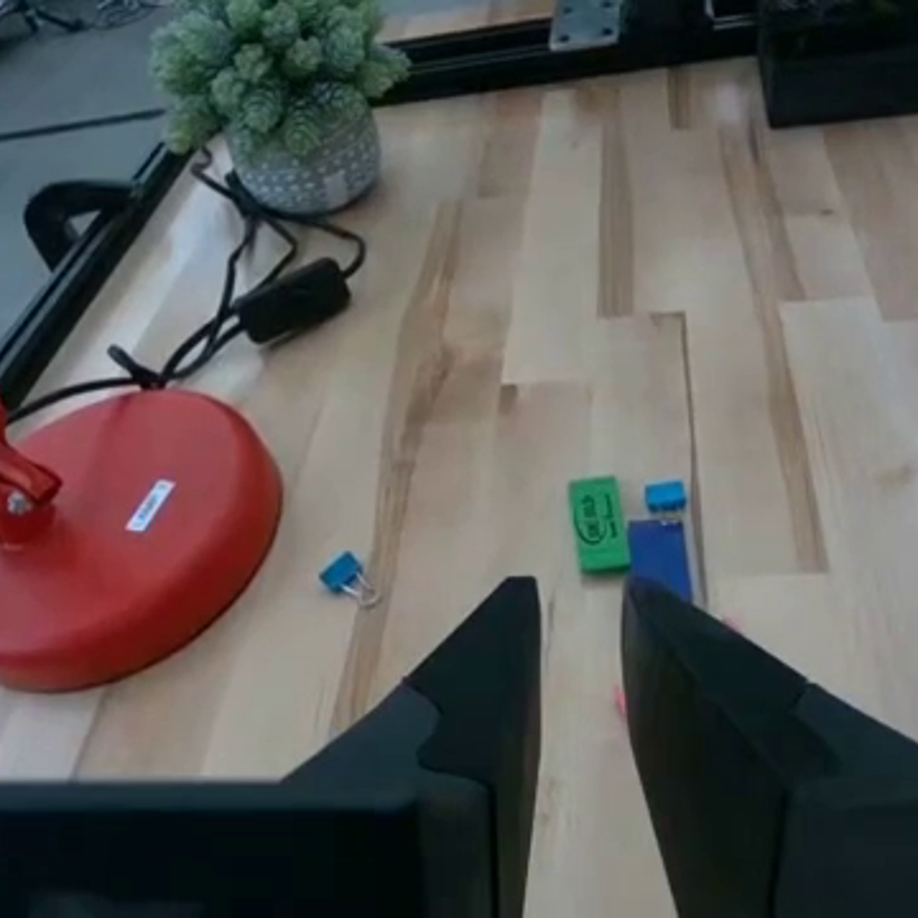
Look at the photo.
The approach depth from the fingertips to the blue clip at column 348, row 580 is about 19.4 centimeters.
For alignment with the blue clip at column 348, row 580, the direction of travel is left.
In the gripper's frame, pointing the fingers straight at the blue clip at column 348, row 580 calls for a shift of 7.2 centimeters to the left and 9.7 centimeters down.
